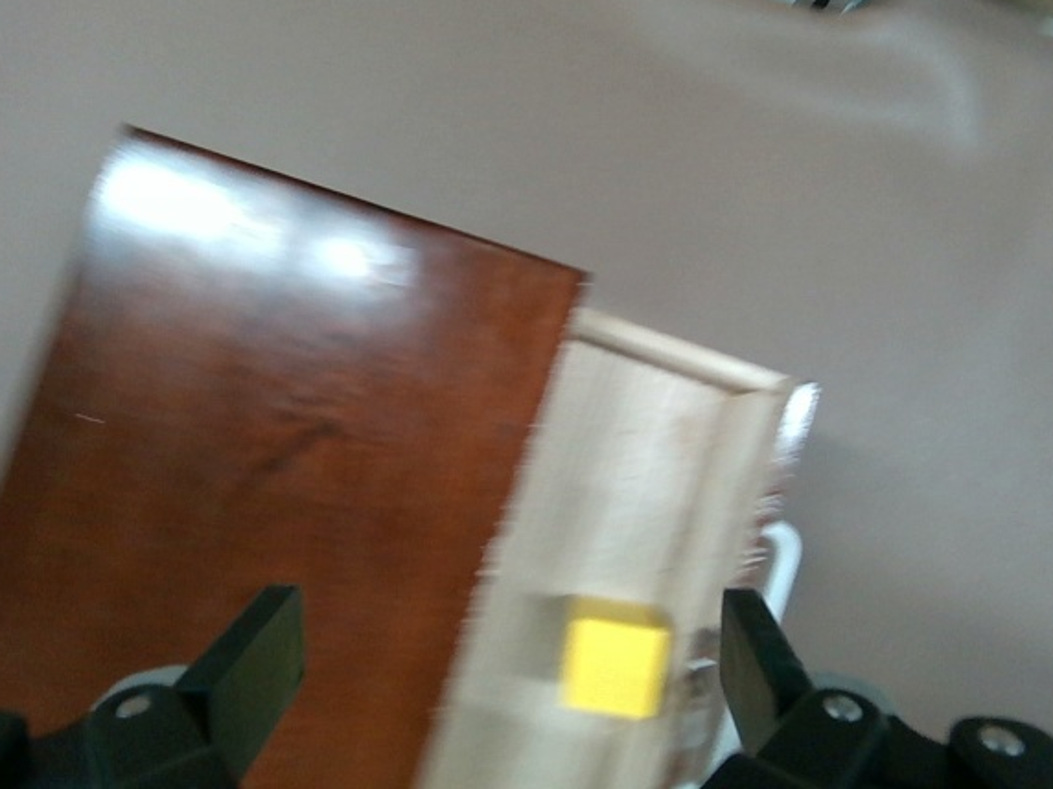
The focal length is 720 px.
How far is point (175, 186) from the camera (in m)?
0.368
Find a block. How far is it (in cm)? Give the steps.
Position in the image: (617, 664)
Endpoints: (562, 650), (667, 666)
Size in the image = √((667 − 562)² + (666 − 650)²) = 106 px
True size ≈ 5.9 cm
Distance from the camera = focal length × true size / size in the image = 720 × 5.9 / 106 = 40.1 cm
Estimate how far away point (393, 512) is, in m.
0.353
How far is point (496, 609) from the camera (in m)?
0.434
